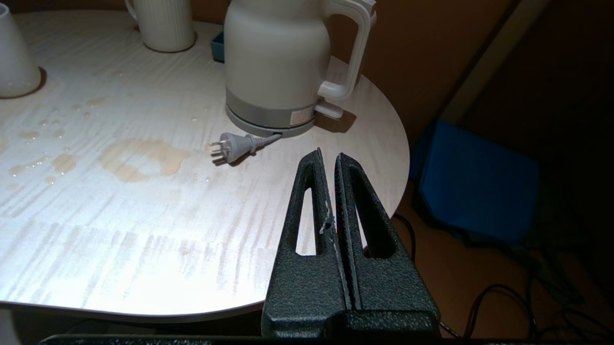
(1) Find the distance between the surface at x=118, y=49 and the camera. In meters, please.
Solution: ~0.548 meters
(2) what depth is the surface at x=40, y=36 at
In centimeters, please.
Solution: ~55.2 centimeters
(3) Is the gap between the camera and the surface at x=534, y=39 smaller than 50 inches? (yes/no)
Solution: Yes
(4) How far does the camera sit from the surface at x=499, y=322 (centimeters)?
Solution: ~60.1 centimeters
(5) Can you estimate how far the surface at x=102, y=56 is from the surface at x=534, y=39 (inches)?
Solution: ~33.1 inches
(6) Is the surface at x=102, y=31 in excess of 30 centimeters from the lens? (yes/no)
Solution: Yes
